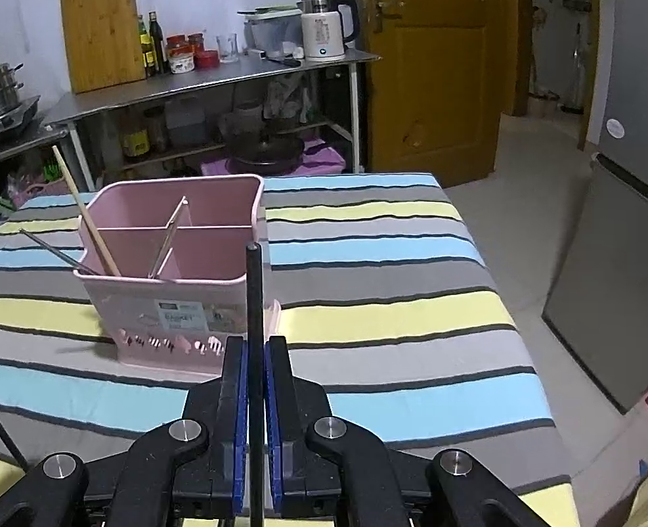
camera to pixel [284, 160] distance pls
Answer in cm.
about 142 cm
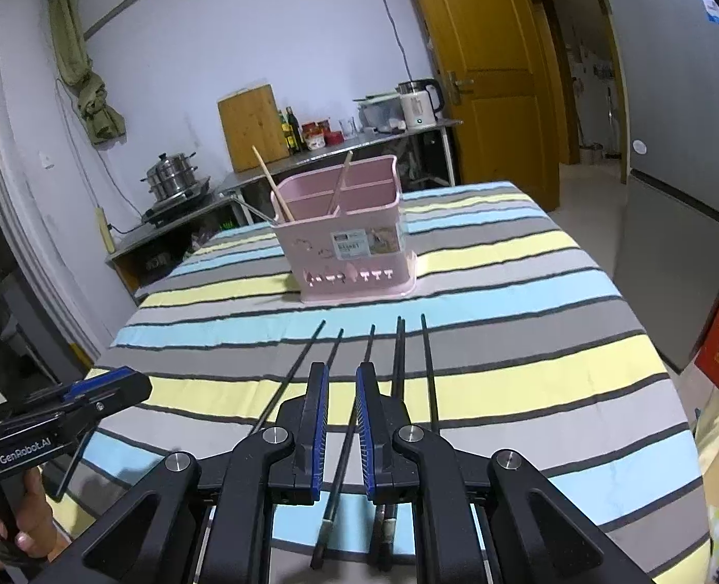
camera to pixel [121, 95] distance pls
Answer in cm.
about 116 cm
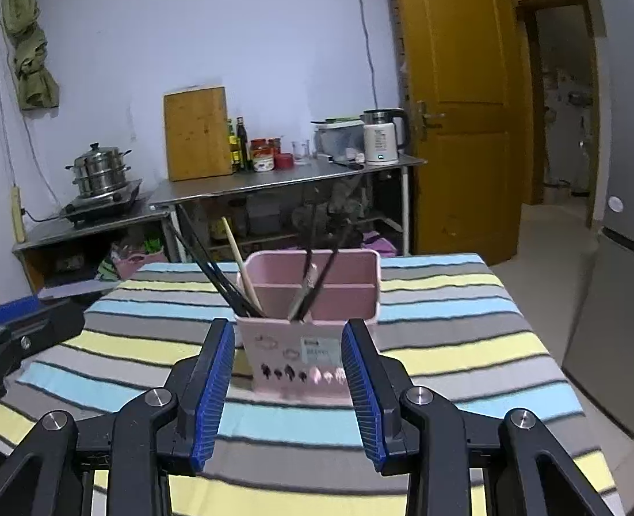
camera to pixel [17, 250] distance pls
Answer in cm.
about 107 cm
